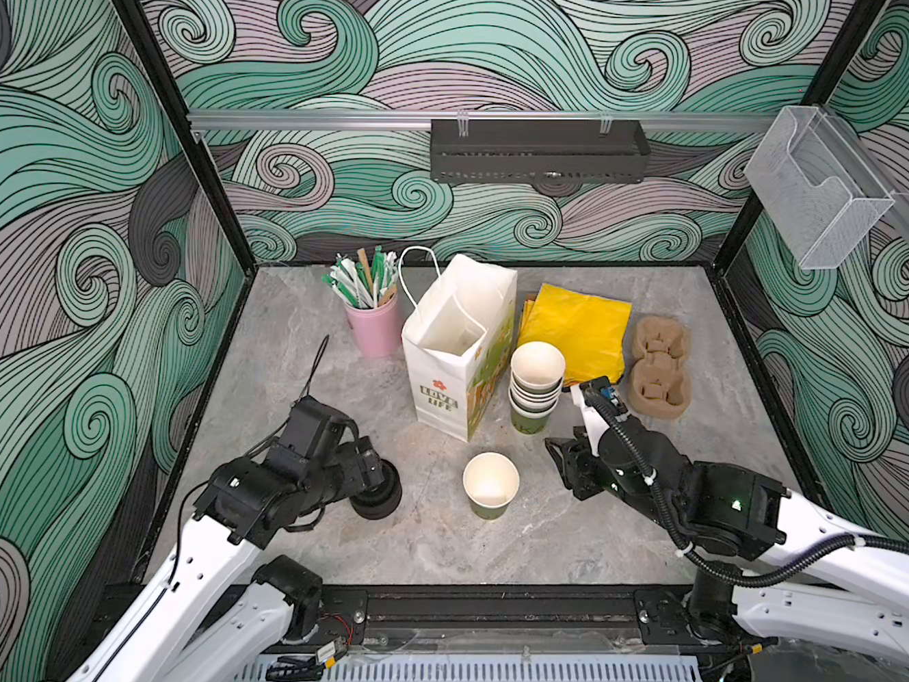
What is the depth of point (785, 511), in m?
0.475
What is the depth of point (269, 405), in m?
0.992
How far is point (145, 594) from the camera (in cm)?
43.8
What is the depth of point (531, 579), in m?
0.791
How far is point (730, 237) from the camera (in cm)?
120.6
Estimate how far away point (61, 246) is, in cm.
69.8
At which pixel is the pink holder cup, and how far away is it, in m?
(377, 332), 1.019 m
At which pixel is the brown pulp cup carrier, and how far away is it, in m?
(660, 387), 0.972 m
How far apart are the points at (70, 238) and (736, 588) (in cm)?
102.5
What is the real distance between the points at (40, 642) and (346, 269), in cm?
67.8
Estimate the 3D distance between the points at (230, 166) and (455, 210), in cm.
49.5
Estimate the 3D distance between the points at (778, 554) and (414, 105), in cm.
89.4
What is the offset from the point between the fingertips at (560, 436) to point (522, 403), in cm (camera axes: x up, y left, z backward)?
2.2, 4.1, -12.1
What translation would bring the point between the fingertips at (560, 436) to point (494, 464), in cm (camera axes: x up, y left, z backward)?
-6.7, 9.1, -8.2
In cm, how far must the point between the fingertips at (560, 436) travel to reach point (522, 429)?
21.2
